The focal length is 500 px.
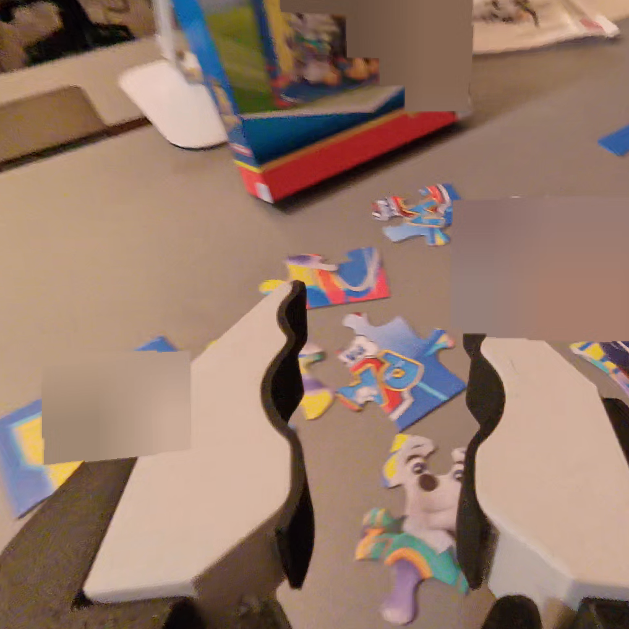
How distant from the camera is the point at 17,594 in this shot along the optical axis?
2.61 inches

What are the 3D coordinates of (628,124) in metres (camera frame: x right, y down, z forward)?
(0.253, -0.150, 0.368)

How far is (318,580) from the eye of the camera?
0.627 ft

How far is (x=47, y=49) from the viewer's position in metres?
2.072

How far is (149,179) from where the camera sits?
39.6cm

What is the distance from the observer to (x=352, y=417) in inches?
9.33

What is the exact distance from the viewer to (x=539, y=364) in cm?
9.5

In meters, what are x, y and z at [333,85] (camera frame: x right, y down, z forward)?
(0.017, -0.144, 0.328)

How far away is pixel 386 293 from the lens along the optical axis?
28.6 cm

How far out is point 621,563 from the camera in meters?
0.058

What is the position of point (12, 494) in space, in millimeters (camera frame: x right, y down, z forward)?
(-128, 81, 239)

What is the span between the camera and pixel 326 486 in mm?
216
